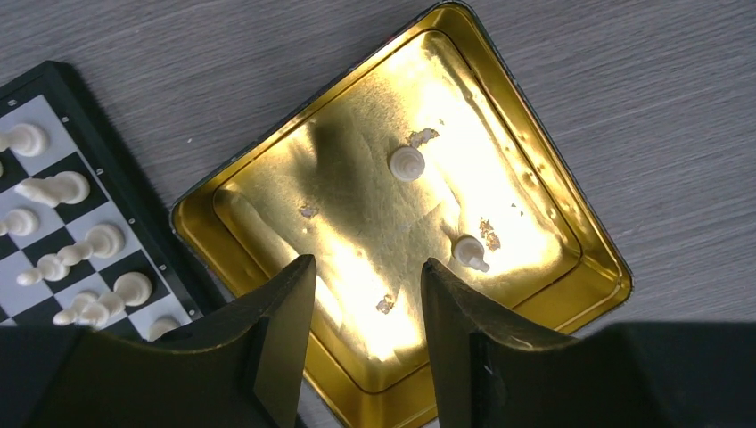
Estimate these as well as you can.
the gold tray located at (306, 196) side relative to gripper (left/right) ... Left.
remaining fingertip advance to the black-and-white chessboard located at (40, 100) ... 10 cm.
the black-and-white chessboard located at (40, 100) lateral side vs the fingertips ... Left.
